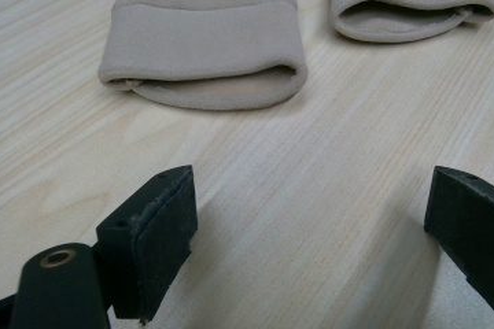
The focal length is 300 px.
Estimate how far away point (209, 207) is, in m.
0.11
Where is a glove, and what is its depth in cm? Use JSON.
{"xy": [203, 54], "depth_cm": 13.6}
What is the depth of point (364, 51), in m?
0.15
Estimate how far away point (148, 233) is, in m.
0.06
